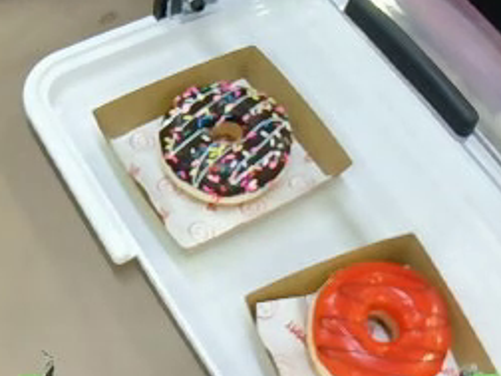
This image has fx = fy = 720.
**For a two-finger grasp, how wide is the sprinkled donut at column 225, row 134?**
about 9.1 cm

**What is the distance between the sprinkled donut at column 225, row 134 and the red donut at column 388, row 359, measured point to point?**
about 18.9 cm

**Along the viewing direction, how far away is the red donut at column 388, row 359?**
about 42.4 cm

